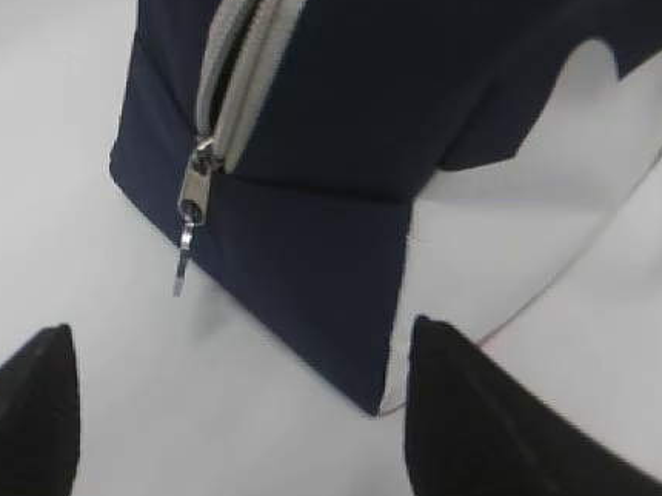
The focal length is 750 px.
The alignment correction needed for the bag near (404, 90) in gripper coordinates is 3.5 centimeters right and 3.2 centimeters up.
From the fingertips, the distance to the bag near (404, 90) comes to 7.4 centimeters.
